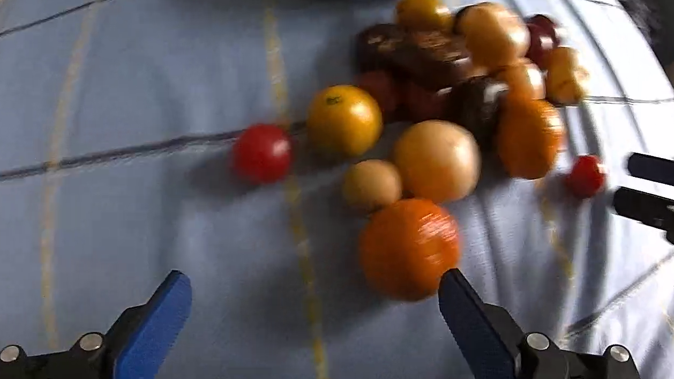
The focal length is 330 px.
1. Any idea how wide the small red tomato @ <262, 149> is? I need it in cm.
2.7
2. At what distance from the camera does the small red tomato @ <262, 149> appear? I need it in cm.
14.7
